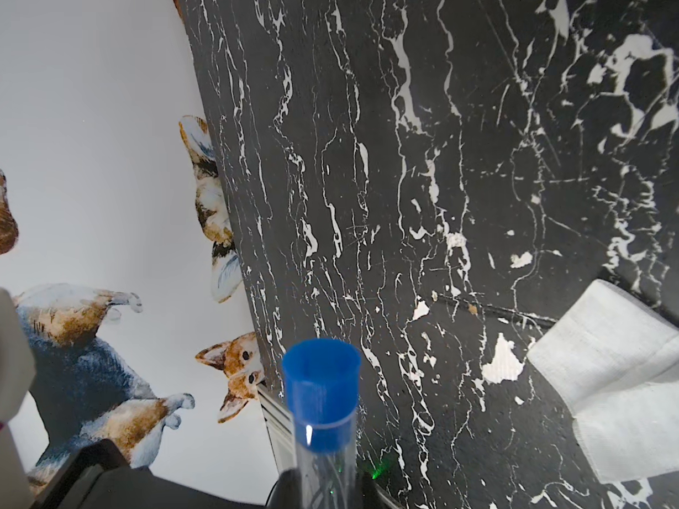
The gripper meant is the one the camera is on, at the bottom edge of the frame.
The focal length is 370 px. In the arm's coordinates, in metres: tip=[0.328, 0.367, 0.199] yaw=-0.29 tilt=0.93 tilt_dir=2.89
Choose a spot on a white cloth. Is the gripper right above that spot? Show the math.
White cloth: pixel (662, 416)
Where the gripper would land: (620, 278)
Offset right in the picture: about 0.039 m
Offset up in the picture: about -0.049 m
Picture right, in the arm's axes = (cos(yaw), sin(yaw)) = (cos(-0.29), sin(-0.29)) = (0.958, -0.286)
Picture up, in the arm's axes = (-sin(yaw), cos(yaw)) = (0.286, 0.958)
Move = offset right * picture right + offset up * picture up = 0.039 * (0.958, -0.286) + (-0.049) * (0.286, 0.958) = (0.023, -0.058) m
Target = tip + move = (0.328, 0.367) + (0.023, -0.058) = (0.351, 0.309) m
Length of the move = sqrt(0.023^2 + (-0.058)^2) = 0.062 m
Lined up (within 0.02 m)? 0.062 >= 0.02, so no
